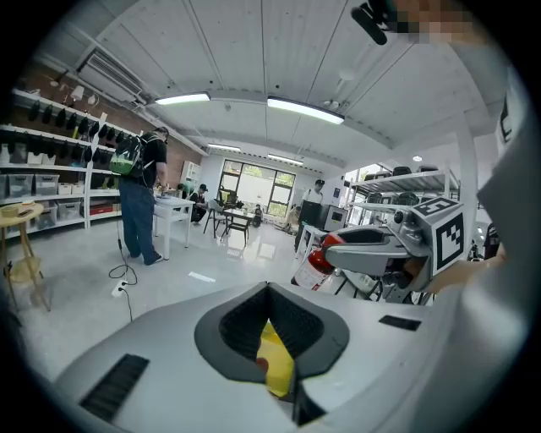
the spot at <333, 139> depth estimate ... 2.61 m
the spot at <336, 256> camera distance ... 0.14 m
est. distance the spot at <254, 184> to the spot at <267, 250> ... 2.82 m
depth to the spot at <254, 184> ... 4.77 m
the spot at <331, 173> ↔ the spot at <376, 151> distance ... 2.14 m
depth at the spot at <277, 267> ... 2.19 m
